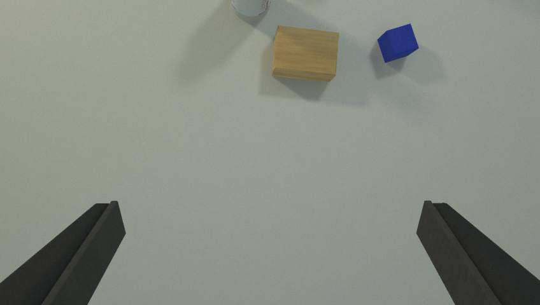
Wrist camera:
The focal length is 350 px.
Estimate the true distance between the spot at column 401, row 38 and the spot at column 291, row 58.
5.3 in
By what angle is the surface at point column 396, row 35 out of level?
0 deg
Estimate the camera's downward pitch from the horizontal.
84 deg
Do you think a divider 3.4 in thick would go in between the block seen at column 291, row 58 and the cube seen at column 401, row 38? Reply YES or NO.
NO
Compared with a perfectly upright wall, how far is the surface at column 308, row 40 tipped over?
90 deg
